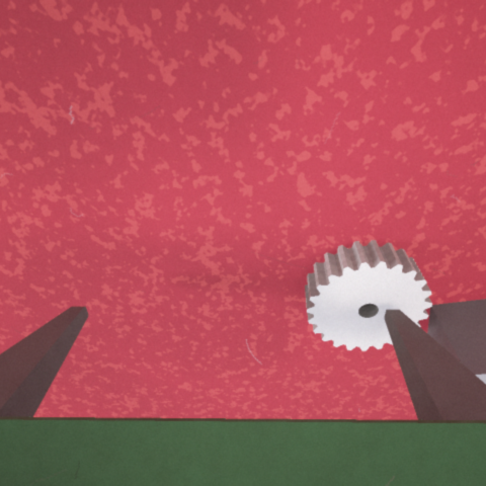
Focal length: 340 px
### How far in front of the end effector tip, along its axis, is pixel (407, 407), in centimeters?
1.6 centimeters

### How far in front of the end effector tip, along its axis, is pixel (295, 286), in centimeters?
1.4 centimeters

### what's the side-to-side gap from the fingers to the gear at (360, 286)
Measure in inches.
1.5 inches to the right

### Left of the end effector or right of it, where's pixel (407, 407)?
Right

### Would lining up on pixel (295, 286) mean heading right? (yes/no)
Yes

